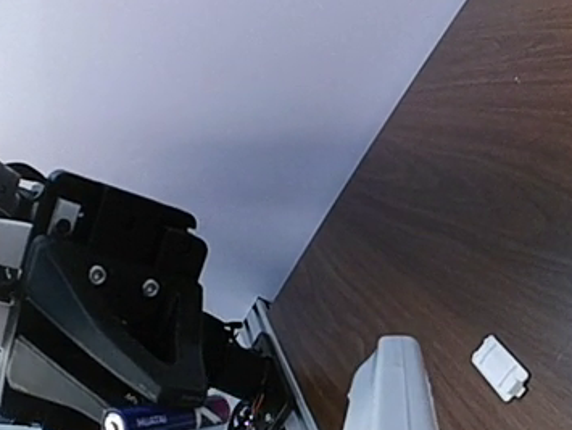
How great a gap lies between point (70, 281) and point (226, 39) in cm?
67.8

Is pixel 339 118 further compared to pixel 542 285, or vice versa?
pixel 339 118

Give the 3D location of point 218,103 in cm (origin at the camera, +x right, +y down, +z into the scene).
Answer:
(-10.1, -16.4, 79.7)

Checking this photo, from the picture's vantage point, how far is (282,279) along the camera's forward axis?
868mm

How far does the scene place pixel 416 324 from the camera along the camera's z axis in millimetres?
460

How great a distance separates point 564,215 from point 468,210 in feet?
0.41

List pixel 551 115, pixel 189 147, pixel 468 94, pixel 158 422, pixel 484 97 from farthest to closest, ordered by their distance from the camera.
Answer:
pixel 189 147, pixel 468 94, pixel 484 97, pixel 551 115, pixel 158 422

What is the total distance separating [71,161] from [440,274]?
0.56m

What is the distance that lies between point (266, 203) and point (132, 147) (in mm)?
220

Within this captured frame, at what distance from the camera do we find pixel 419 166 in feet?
2.03

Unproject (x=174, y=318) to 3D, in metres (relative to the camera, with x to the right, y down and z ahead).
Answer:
(-0.040, 0.035, 0.188)

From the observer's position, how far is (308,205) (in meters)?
0.85

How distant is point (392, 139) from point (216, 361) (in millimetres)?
375

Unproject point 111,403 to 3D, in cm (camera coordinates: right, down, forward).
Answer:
(-5.2, 5.3, 14.8)

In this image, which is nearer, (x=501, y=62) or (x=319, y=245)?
(x=501, y=62)

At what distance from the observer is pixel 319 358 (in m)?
0.59

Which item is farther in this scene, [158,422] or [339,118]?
[339,118]

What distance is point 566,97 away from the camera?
43.1 cm

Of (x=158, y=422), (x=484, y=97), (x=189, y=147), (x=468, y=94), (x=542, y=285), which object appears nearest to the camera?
(x=158, y=422)

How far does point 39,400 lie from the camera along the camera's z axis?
0.594 ft

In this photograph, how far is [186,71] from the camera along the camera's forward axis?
781 millimetres

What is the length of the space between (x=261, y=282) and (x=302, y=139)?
23.1 cm

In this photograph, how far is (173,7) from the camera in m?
0.76
